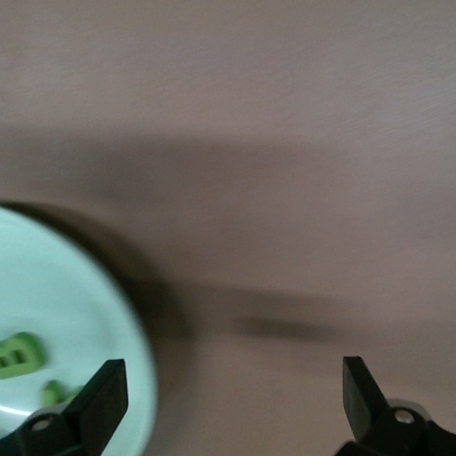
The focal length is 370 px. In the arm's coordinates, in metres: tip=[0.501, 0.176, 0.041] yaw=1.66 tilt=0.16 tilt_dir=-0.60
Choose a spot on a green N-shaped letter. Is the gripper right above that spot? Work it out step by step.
Green N-shaped letter: pixel (17, 355)
Going straight down, the gripper lands at: (247, 314)
Error right in the image: about -0.137 m
Error up in the image: about -0.025 m
Image right, in the arm's axes = (cos(yaw), sin(yaw)) = (cos(1.66), sin(1.66)) = (-0.089, 0.996)
Image up, in the arm's axes = (-sin(yaw), cos(yaw)) = (-0.996, -0.089)
Move = error right * image right + error up * image up = -0.137 * (-0.089, 0.996) + (-0.025) * (-0.996, -0.089) = (0.037, -0.134) m
Goal = tip + move = (0.501, 0.176) + (0.037, -0.134) = (0.538, 0.042) m
Distance to move = sqrt(0.037^2 + (-0.134)^2) = 0.139 m
Lined up (within 0.02 m)? 0.139 >= 0.02, so no
